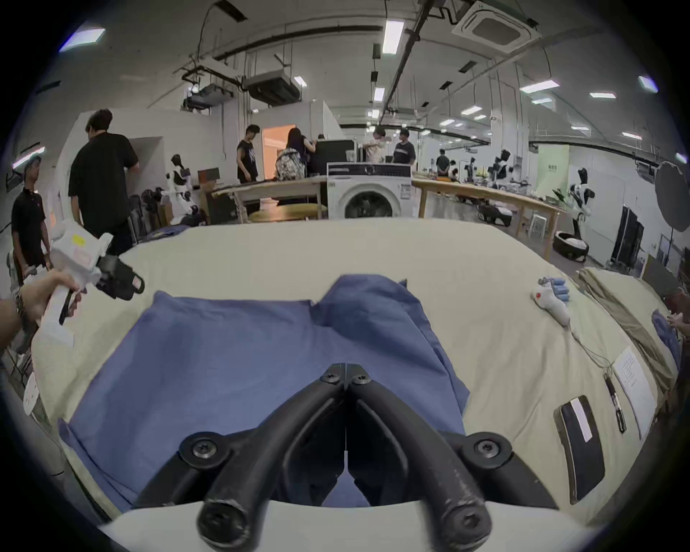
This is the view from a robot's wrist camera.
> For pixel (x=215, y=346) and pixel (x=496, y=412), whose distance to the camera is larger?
pixel (x=215, y=346)
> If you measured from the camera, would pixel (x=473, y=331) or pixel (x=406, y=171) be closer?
pixel (x=473, y=331)
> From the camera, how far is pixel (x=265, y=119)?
4.89m
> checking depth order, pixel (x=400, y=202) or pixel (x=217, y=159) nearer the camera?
pixel (x=400, y=202)
